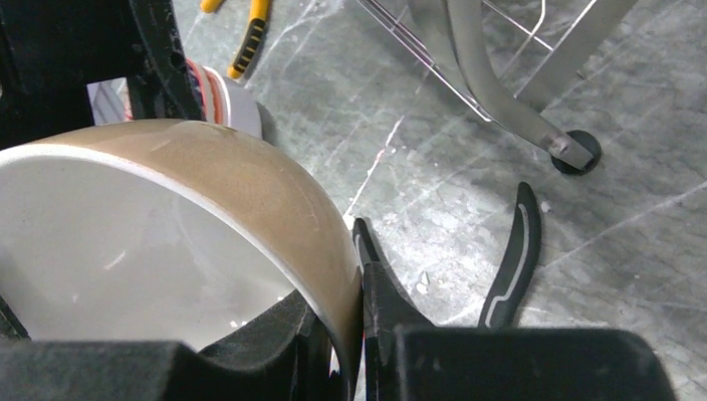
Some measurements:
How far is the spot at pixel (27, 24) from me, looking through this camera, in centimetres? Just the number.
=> 16.1
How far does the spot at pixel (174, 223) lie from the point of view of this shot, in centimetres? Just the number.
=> 15.9
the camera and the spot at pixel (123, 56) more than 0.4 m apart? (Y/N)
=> N
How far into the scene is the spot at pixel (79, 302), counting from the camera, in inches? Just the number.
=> 5.9
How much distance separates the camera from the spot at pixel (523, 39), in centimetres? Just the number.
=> 25.1
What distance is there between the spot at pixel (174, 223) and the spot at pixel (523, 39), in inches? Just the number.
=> 8.4
